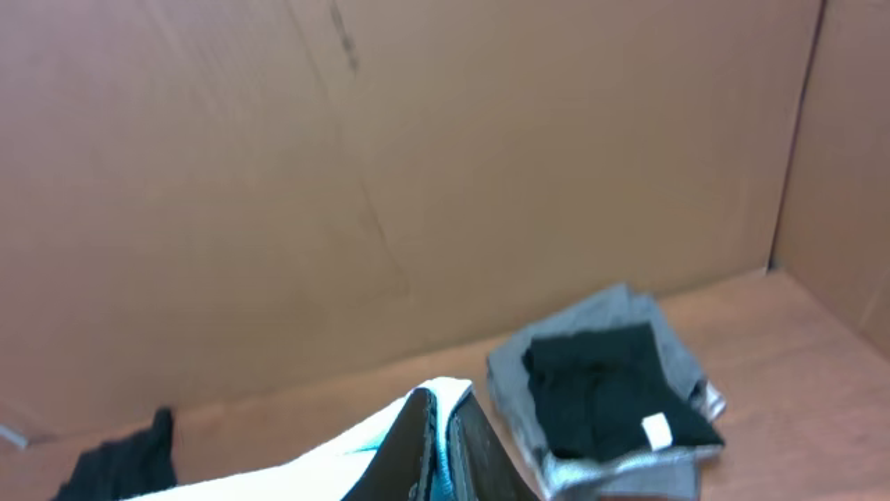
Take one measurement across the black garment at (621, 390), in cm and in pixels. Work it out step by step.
Actual size ≈ 17.0 cm
Edge pixels: (612, 329), (630, 451)
Size in pixels = √((630 − 612)² + (451 − 329)²) = 123 px
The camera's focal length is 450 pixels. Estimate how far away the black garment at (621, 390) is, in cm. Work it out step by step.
Depth = focal length × actual size / size in pixels = 450 × 17.0 / 123 = 62.2 cm
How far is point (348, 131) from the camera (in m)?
0.615
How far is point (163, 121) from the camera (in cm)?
57.8
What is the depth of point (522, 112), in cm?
62.4
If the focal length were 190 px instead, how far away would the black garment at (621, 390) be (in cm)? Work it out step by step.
Depth = focal length × actual size / size in pixels = 190 × 17.0 / 123 = 26.3 cm
